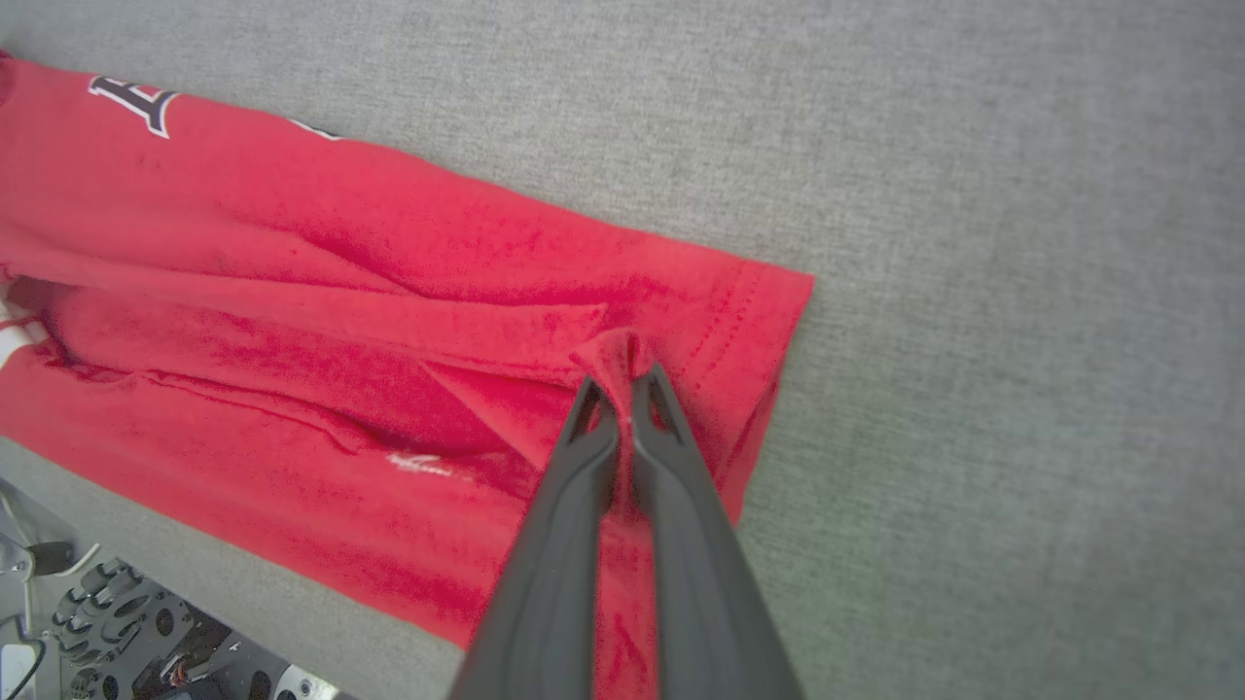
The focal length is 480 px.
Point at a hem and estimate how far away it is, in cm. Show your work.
Location: (777, 340)
Endpoints: (684, 370), (775, 399)
Size in pixels = √((775 − 684)² + (399 − 370)²) = 96 px
Actual size ≈ 2.5 cm
Depth = focal length × actual size ÷ size in pixels = 480 × 2.5 ÷ 96 = 12.5 cm
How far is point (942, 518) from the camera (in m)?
0.113
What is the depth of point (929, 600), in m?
0.113
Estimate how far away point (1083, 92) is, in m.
0.115
